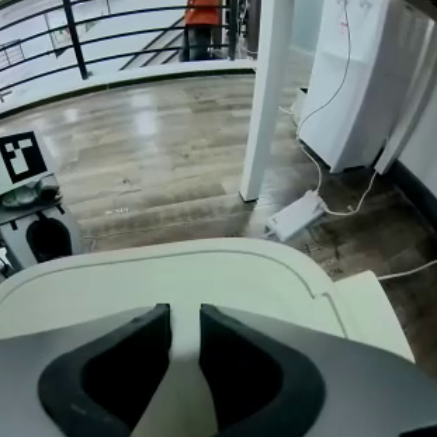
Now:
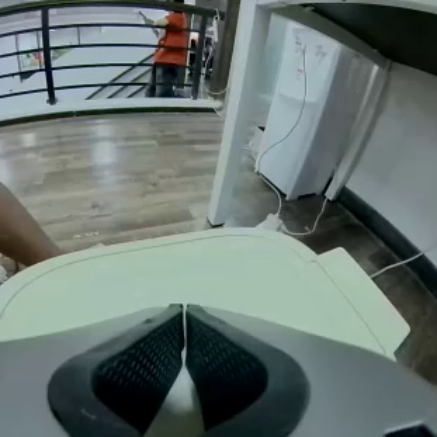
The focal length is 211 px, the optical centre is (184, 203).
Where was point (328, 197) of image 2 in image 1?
[377, 171]
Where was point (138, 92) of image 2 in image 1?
[172, 57]
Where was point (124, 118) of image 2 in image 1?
[158, 86]
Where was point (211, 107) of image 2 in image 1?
[250, 68]
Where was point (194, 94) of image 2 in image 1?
[231, 55]
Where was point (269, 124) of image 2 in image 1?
[311, 86]
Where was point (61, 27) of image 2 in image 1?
[88, 0]
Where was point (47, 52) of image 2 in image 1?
[72, 28]
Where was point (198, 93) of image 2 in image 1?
[236, 53]
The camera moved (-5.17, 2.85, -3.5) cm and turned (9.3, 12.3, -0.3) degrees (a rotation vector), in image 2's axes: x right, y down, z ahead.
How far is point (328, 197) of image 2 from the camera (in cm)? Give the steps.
Match in image 1: (377, 171)
Lens distortion: too large to triangulate
Depth by eye ≈ 99.4 cm
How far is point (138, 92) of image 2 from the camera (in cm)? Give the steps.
Match in image 1: (172, 57)
Lens distortion: too large to triangulate
Depth by eye ≈ 203.4 cm
